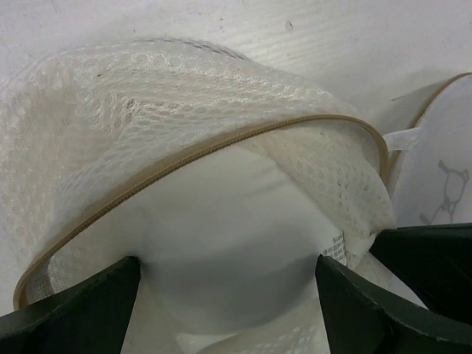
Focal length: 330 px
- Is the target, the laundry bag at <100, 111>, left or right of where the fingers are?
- Left.
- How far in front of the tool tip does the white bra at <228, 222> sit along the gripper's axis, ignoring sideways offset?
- 0.006 m more.
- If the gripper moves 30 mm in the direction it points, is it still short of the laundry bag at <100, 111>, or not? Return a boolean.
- True
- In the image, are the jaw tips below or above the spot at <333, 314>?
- The jaw tips appear above the spot at <333, 314> in the image.
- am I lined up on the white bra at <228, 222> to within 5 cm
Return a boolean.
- True
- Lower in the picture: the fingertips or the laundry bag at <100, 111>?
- In the picture, the fingertips appear lower than the laundry bag at <100, 111>.
